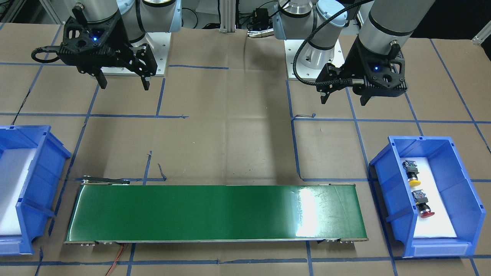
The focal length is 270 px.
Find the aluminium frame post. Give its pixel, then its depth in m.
(228, 7), 1.090 m
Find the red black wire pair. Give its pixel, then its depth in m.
(122, 245), 0.734 m
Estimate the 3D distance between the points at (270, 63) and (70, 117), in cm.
77.8
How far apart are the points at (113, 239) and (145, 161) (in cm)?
26.4
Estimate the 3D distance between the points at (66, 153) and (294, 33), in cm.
85.8
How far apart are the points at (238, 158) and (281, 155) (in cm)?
14.6
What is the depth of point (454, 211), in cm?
78.7
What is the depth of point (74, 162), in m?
0.860
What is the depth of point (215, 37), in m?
1.174
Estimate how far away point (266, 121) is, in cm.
97.9
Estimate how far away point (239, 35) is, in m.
1.166
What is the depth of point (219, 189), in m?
0.765
